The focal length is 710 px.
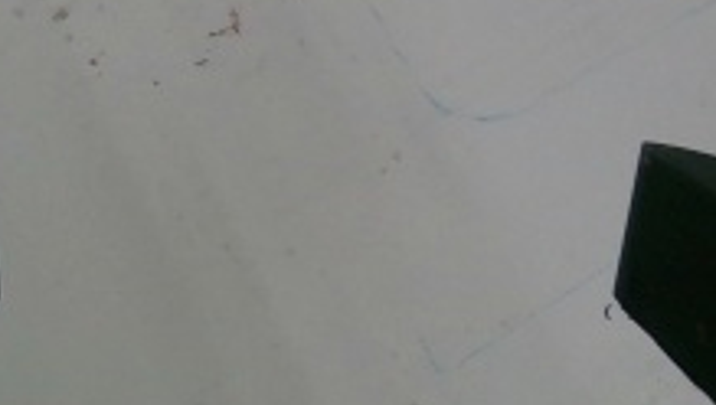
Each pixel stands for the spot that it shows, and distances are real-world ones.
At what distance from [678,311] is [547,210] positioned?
216mm

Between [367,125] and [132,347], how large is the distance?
4.87 inches

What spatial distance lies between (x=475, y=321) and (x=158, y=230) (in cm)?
12.7

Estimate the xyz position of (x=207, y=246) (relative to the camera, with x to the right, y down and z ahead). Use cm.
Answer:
(-5.6, 1.6, 26.2)

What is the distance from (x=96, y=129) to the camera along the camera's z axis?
254 mm

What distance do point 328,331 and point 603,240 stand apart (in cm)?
12.2

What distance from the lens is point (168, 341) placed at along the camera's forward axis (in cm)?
25.4

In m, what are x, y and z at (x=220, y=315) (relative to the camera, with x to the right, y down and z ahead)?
(-0.051, 0.041, 0.261)

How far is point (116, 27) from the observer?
0.26 meters

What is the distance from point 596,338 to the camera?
0.31 meters

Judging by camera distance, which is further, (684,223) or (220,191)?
(220,191)

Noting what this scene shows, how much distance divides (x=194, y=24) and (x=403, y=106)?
0.09m

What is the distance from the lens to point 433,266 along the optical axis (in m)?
0.29

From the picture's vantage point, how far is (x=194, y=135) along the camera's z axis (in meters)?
0.27

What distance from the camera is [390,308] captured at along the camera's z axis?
282 millimetres

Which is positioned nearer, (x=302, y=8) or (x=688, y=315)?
(x=688, y=315)

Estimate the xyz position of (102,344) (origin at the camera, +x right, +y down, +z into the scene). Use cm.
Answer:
(-9.1, 5.1, 24.7)

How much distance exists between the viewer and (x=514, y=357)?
11.63 inches

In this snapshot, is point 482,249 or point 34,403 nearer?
point 34,403

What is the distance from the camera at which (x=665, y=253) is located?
0.315 ft

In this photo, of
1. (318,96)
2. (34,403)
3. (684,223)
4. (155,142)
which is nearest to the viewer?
(684,223)

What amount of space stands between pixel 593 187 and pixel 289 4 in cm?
14.7

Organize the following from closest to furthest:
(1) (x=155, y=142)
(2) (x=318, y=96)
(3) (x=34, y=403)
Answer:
1. (3) (x=34, y=403)
2. (1) (x=155, y=142)
3. (2) (x=318, y=96)
